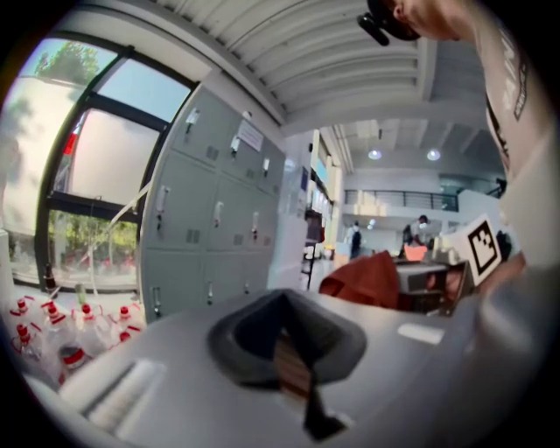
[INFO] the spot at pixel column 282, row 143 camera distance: 1.85 meters
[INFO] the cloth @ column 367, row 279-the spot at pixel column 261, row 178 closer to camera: the cloth @ column 367, row 279
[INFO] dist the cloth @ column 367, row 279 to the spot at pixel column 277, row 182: 1.10 meters
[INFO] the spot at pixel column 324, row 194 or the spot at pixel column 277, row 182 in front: the spot at pixel column 277, row 182
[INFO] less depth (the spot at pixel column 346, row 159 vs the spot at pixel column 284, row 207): the spot at pixel column 284, row 207
